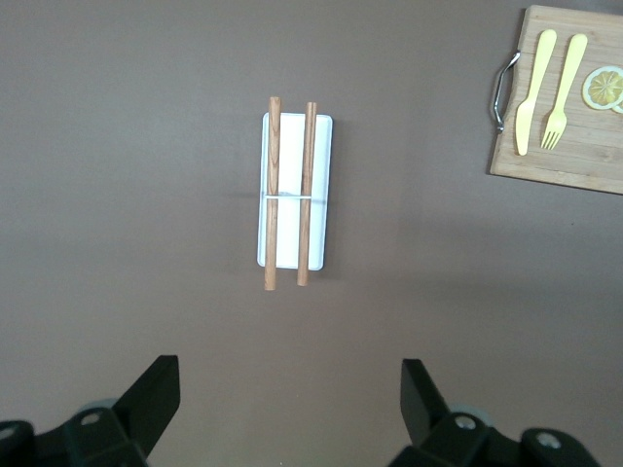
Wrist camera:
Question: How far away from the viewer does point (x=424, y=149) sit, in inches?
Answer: Approx. 22.7 in

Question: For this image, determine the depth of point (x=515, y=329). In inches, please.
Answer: Approx. 24.0 in

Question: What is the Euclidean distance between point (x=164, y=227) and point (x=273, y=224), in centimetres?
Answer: Approx. 23.6 cm

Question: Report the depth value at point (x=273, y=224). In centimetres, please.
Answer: Approx. 47.0 cm

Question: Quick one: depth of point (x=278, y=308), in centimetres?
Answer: Approx. 62.2 cm

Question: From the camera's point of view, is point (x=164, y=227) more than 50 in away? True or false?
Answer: False

